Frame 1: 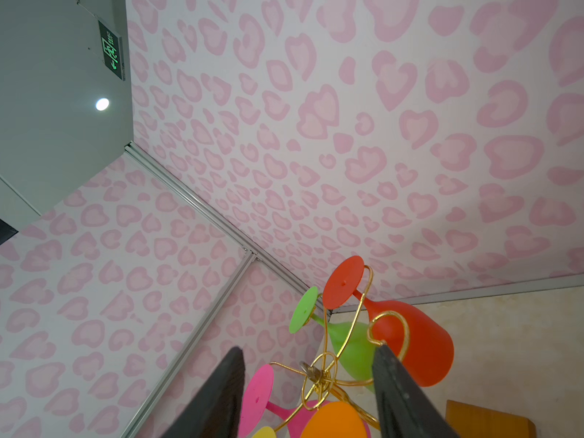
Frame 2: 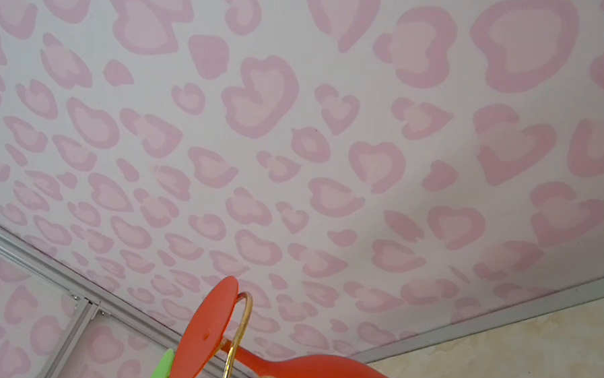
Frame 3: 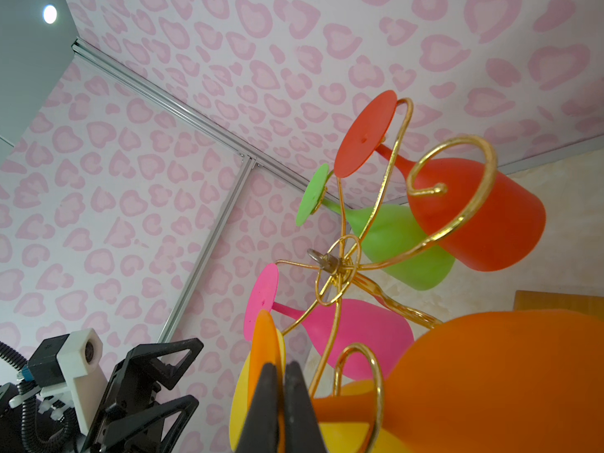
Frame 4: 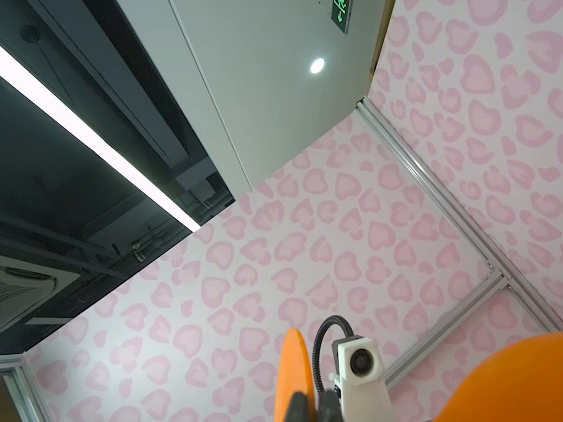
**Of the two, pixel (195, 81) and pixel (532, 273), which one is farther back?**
pixel (195, 81)

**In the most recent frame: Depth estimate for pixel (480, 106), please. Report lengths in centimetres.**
61.0

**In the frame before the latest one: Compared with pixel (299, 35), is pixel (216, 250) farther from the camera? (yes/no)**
yes

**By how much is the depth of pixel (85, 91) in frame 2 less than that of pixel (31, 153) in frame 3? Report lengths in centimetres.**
12.5

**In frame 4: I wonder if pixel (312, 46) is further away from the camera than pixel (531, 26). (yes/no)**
yes

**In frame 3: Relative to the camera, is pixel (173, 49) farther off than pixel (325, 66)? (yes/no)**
yes

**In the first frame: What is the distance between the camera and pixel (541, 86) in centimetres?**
28.3

